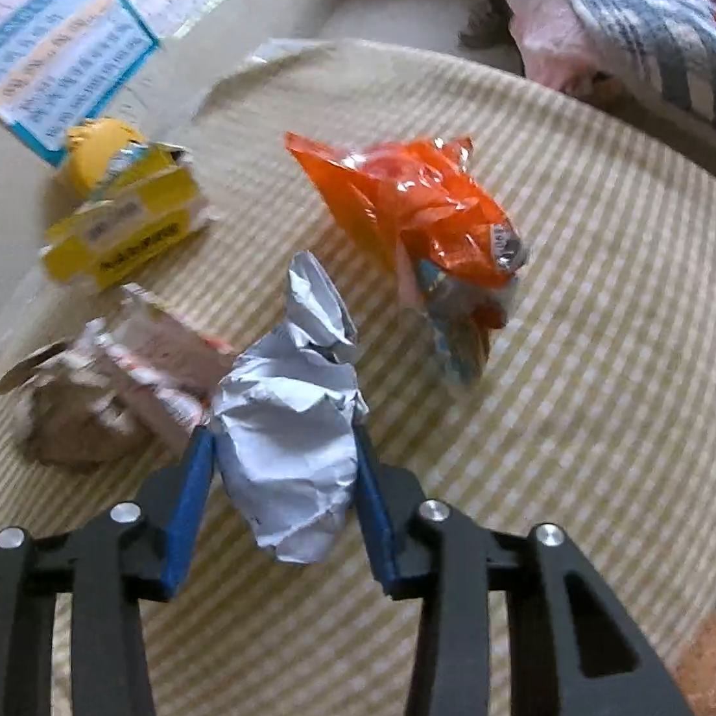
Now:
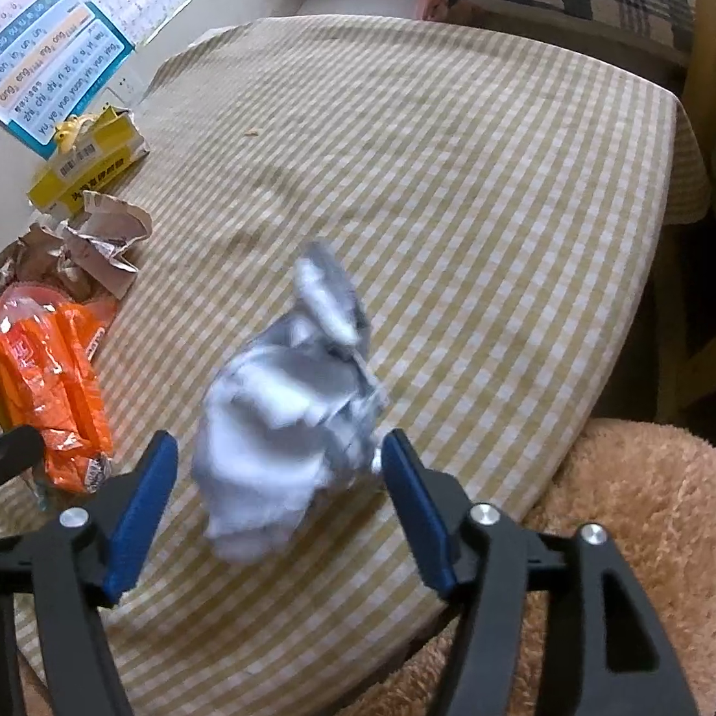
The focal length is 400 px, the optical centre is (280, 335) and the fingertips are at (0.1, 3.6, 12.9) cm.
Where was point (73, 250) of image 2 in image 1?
[127, 398]
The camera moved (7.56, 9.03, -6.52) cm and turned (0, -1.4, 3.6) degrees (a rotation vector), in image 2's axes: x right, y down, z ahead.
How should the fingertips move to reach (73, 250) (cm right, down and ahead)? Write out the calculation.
Match in image 1: (127, 398)
Lens distortion: too large to triangulate
Depth by eye ≈ 24.9 cm
Right of the camera ≈ -14.5 cm
Down from the camera ≈ -5.9 cm
From the fingertips = (right, down, depth) - fingertips = (-14.5, -5.9, 24.9) - (0.1, 3.6, 12.9) = (-14.6, -9.5, 12.0) cm
Would the fingertips close on that exact spot? no
